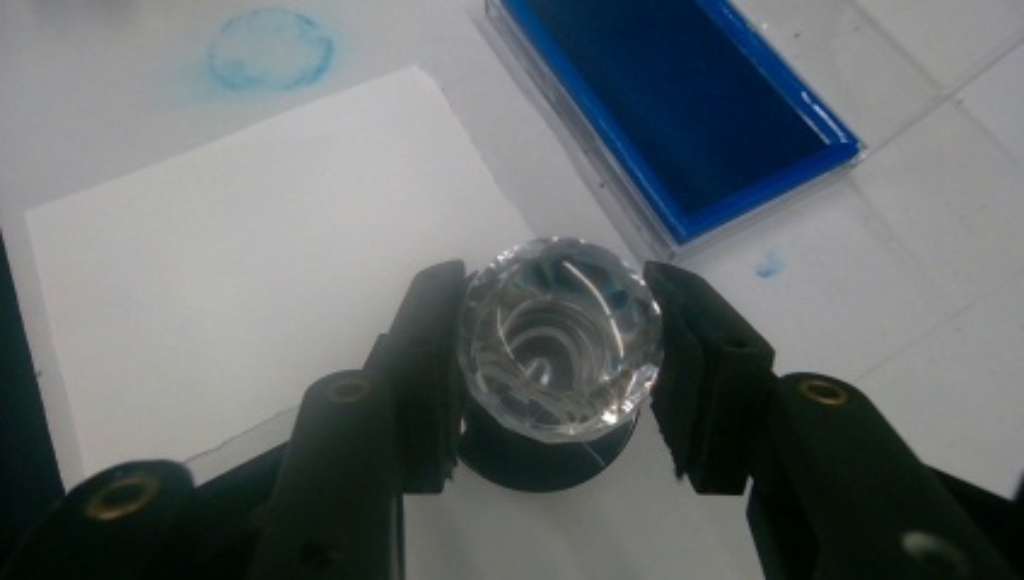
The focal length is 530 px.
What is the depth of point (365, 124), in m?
0.199
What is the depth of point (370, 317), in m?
0.170
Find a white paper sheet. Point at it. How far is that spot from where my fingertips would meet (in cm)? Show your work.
Where the fingertips would meet: at (552, 320), depth ~ 11.2 cm
White paper sheet: at (228, 264), depth ~ 17.4 cm
Forward = object depth - fingertip depth = 17.4 - 11.2 = 6.2 cm
Right of the fingertips ~ -10.3 cm
Down from the fingertips ~ -1.5 cm
Straight-line distance = sqrt(forward**2 + right**2 + down**2) = sqrt(6.2**2 + (-10.3)**2 + (-1.5)**2) = 12.1 cm
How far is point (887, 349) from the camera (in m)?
0.178
